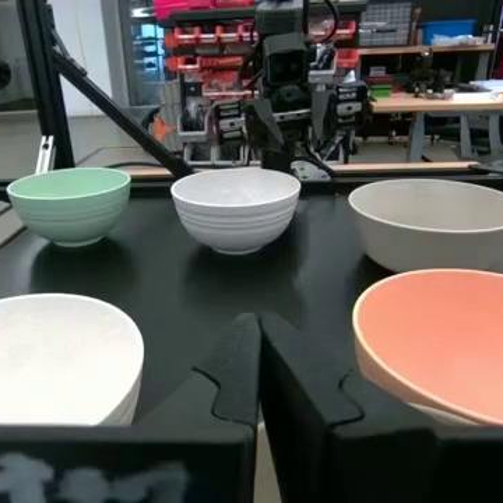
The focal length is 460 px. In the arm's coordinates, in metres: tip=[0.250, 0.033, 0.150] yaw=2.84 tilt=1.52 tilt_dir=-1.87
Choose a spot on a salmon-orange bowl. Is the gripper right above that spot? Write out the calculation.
Salmon-orange bowl: pixel (493, 350)
Spot straight below the gripper: below the image
Offset right in the image ≈ 0.168 m
Offset up in the image ≈ 0.154 m
Image right, in the arm's axes = (cos(yaw), sin(yaw)) = (cos(2.84), sin(2.84)) = (-0.955, 0.297)
Image up, in the arm's axes = (-sin(yaw), cos(yaw)) = (-0.297, -0.955)
Move = offset right × image right + offset up × image up = 0.168 × (-0.955, 0.297) + 0.154 × (-0.297, -0.955) = (-0.206, -0.097) m
Target = tip + move = (0.250, 0.033) + (-0.206, -0.097) = (0.044, -0.064) m
Length of the move = √((-0.206)² + (-0.097)²) = 0.228 m
Lined up (within 0.02 m)? 0.228 ≥ 0.02, so no
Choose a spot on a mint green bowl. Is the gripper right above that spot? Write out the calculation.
Mint green bowl: pixel (71, 201)
Spot straight below the gripper: below the image
Offset right in the image ≈ -0.170 m
Offset up in the image ≈ 0.393 m
Image right, in the arm's axes = (cos(yaw), sin(yaw)) = (cos(2.84), sin(2.84)) = (-0.955, 0.297)
Image up, in the arm's axes = (-sin(yaw), cos(yaw)) = (-0.297, -0.955)
Move = offset right × image right + offset up × image up = -0.170 × (-0.955, 0.297) + 0.393 × (-0.297, -0.955) = (0.046, -0.426) m
Target = tip + move = (0.250, 0.033) + (0.046, -0.426) = (0.296, -0.393) m
Length of the move = √(0.046² + (-0.426)²) = 0.428 m
Lined up (within 0.02 m)? 0.428 ≥ 0.02, so no
